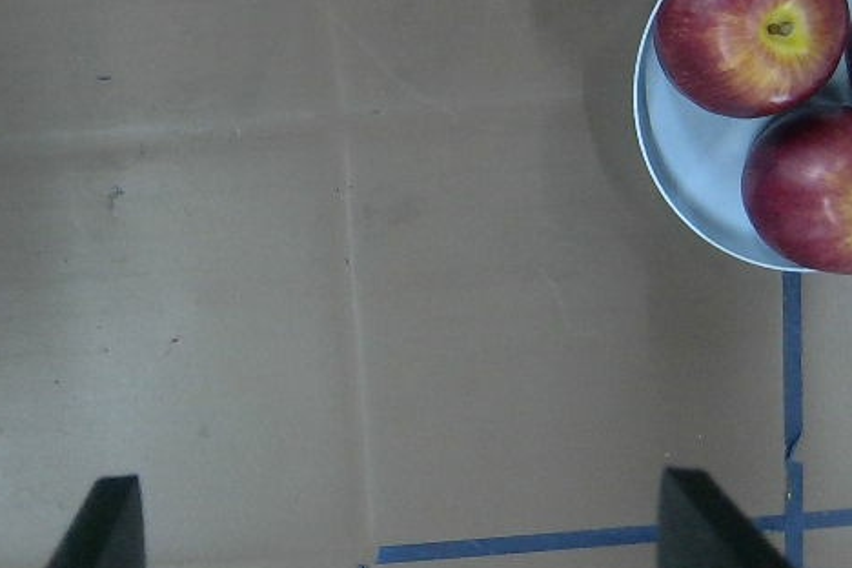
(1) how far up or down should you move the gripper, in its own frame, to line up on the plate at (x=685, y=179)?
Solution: 1.5 in up.
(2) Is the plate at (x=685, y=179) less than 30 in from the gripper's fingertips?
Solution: Yes.
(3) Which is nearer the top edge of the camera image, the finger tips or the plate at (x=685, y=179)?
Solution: The plate at (x=685, y=179).
